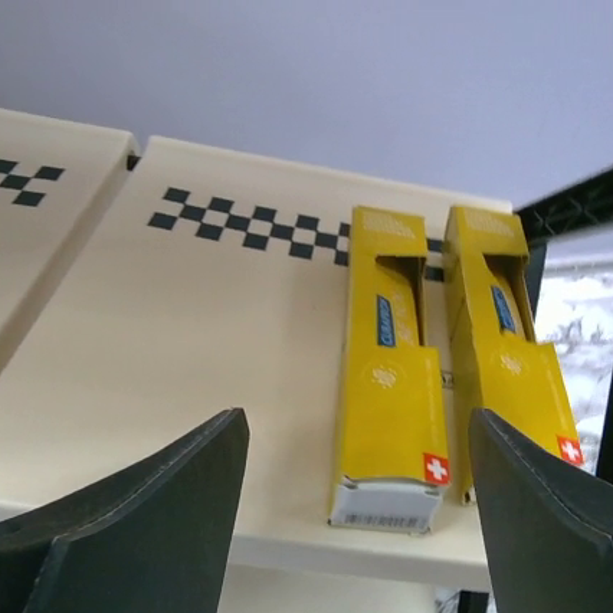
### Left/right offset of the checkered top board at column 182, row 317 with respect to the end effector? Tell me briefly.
About 80 mm to the left.

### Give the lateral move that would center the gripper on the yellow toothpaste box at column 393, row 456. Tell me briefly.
Something like 12 mm to the right.

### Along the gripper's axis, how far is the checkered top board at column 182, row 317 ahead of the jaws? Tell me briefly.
Something like 91 mm.

